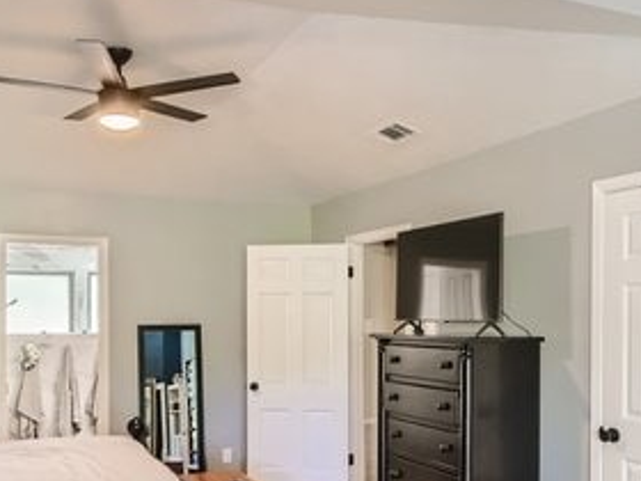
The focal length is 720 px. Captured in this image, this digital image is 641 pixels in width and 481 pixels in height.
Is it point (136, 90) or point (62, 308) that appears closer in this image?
point (136, 90)

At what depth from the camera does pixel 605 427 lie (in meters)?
3.54

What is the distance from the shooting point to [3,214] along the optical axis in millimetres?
5382

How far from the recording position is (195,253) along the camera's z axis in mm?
6029

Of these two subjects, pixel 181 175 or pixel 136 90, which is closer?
pixel 136 90

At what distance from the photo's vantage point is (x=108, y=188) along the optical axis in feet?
18.8

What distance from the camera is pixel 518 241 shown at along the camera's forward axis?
13.5 feet

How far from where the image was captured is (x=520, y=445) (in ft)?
12.7

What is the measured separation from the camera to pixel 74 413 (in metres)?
5.42

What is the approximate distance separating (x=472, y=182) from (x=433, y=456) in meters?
1.66

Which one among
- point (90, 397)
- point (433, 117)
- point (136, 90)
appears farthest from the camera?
point (90, 397)

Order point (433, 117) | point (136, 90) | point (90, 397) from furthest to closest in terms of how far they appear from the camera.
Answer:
point (90, 397), point (433, 117), point (136, 90)

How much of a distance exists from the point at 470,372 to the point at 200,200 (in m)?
3.12

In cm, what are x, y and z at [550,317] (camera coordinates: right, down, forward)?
(121, 41, 389)

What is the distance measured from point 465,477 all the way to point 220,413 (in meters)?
2.76

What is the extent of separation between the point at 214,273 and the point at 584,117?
11.0 feet

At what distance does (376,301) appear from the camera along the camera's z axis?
241 inches

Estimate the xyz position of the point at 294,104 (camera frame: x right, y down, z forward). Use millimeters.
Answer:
(-183, -869, 4664)

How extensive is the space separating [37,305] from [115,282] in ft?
2.11

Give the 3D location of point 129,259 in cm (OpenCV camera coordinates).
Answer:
(-158, 16, 578)

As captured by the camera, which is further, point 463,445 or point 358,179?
point 358,179

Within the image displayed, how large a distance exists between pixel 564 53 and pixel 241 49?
5.45ft

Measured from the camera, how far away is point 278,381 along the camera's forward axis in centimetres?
580
